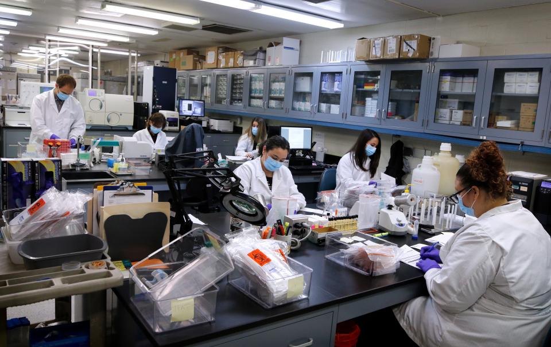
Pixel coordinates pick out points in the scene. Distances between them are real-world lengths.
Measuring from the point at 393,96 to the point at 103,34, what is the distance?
5.48m

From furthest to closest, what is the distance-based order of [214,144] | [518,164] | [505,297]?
1. [214,144]
2. [518,164]
3. [505,297]

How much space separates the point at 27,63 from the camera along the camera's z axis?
46.9 feet

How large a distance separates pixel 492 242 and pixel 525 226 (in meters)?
0.19

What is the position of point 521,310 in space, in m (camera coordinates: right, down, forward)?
(0.95, 0.53, 1.61)

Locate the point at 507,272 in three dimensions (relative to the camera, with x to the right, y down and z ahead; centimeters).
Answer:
(88, 37, 156)

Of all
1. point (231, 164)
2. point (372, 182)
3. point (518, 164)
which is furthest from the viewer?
point (231, 164)

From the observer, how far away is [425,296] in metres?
1.88

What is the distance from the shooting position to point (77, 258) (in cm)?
143

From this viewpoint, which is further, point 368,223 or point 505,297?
point 368,223

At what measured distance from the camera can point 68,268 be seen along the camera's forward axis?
132 centimetres

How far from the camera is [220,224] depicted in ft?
7.79

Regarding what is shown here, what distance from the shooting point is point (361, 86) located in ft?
14.8

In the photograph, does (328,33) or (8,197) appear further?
(328,33)

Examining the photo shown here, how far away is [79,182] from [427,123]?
3078 mm

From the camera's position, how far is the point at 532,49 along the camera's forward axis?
11.7ft

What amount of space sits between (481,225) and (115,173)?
9.76 ft

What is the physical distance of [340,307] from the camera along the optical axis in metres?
1.56

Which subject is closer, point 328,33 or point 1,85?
point 328,33

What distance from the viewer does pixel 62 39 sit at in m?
8.15

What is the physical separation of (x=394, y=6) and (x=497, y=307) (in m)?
3.20

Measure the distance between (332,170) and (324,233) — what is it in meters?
1.78

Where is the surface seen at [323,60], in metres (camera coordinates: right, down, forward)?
(0.63, -1.48, 5.41)
